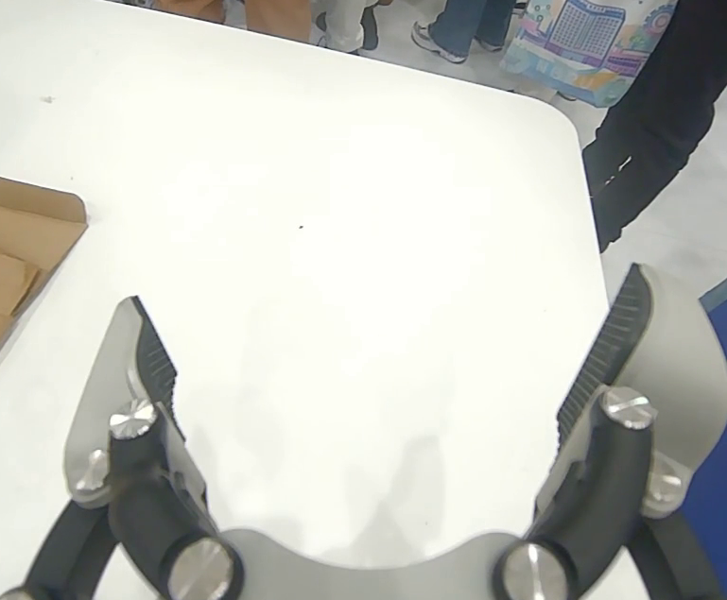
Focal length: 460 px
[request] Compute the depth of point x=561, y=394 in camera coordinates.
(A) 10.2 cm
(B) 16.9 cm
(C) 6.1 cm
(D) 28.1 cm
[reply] D
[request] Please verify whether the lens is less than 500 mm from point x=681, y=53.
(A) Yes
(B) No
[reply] B
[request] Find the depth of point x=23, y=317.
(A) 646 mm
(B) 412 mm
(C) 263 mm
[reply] C
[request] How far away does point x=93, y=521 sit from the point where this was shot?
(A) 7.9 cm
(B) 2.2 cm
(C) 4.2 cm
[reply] A
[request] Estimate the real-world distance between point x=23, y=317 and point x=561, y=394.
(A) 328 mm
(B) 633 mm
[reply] A
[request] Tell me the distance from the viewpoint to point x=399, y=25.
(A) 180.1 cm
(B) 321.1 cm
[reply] A
